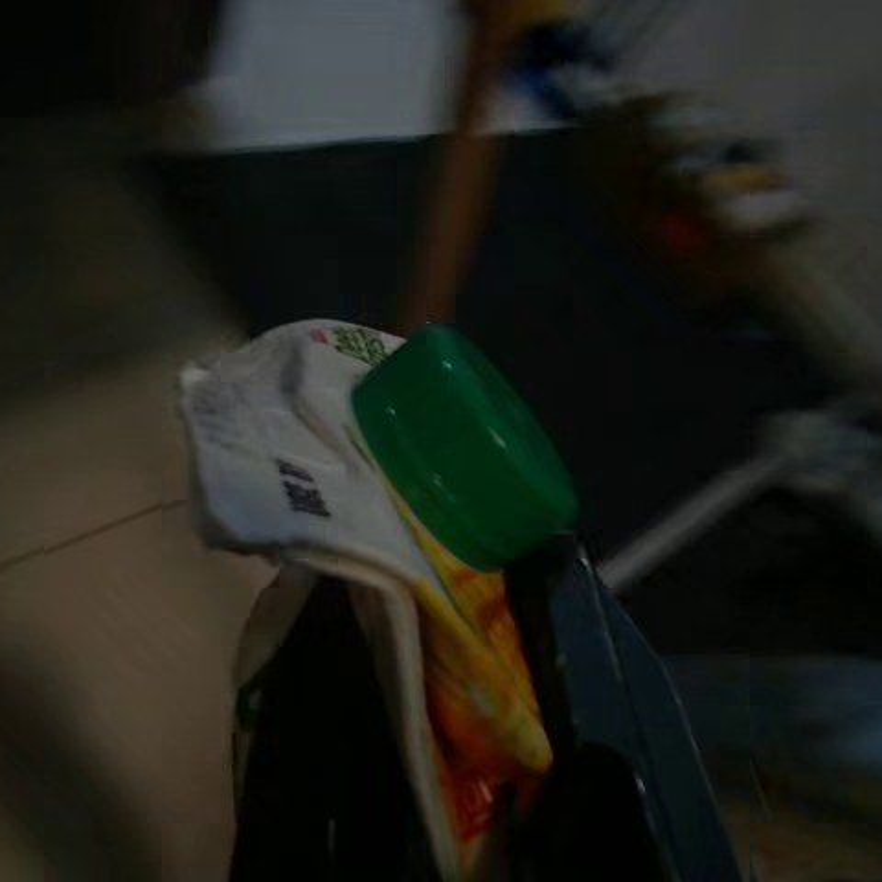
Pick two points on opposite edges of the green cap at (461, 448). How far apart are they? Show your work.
Actual size ~ 2.4 cm
Edges: (393, 357), (535, 547)
Size in the image = sqrt((535 - 393)**2 + (547 - 357)**2) = 237 px
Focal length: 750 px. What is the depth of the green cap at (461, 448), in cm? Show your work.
Depth = focal length * actual size / size in the image = 750 * 2.4 / 237 = 7.6 cm
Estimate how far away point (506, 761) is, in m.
0.065
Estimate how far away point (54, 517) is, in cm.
84.4
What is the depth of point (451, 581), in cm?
6.8
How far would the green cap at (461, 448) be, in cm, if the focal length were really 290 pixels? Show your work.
Depth = focal length * actual size / size in the image = 290 * 2.4 / 237 = 2.9 cm
